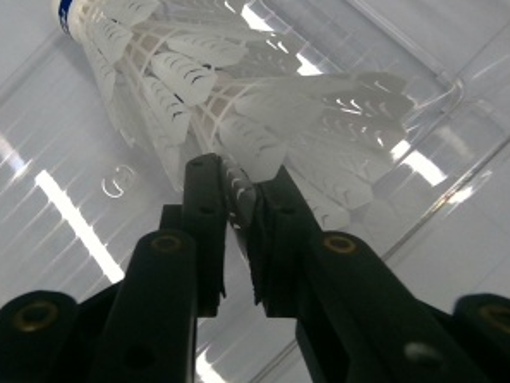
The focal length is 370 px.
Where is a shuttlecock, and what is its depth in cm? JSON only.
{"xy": [203, 90], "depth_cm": 10.8}
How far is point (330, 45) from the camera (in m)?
0.160
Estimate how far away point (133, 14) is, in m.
0.121
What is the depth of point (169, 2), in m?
0.130
